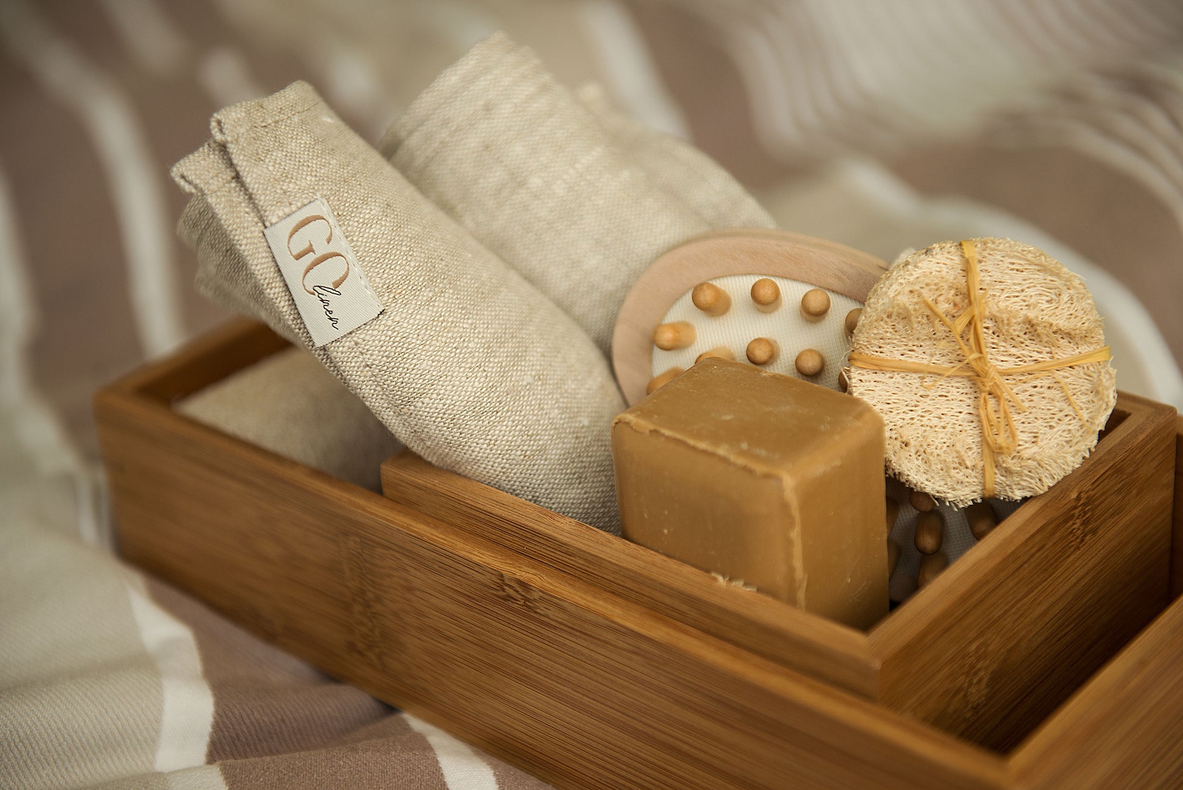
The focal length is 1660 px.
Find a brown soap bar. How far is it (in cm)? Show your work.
Location: (761, 485)
Endpoints: (628, 409), (886, 558)
Apparent span = √((886 − 628)² + (558 − 409)²) = 298 px
True span ≈ 7.5 cm
Depth = focal length × true span / apparent span = 1660 × 7.5 / 298 = 41.8 cm
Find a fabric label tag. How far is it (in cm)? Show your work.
Location: (322, 272)
Endpoints: (295, 212), (349, 331)
Apparent span = √((349 − 295)² + (331 − 212)²) = 131 px
True span ≈ 3.7 cm
Depth = focal length × true span / apparent span = 1660 × 3.7 / 131 = 46.9 cm
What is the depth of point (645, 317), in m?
0.508
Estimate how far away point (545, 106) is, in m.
0.537
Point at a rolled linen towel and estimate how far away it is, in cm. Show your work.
Location: (425, 292)
Endpoints: (212, 126), (616, 519)
Apparent span = √((616 − 212)² + (519 − 126)²) = 564 px
True span ≈ 16.2 cm
Depth = focal length × true span / apparent span = 1660 × 16.2 / 564 = 47.7 cm
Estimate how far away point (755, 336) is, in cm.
49.2
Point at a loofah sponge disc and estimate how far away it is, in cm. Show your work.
Location: (982, 370)
Endpoints: (920, 252), (1046, 489)
Apparent span = √((1046 − 920)² + (489 − 252)²) = 268 px
True span ≈ 7.1 cm
Depth = focal length × true span / apparent span = 1660 × 7.1 / 268 = 44.0 cm
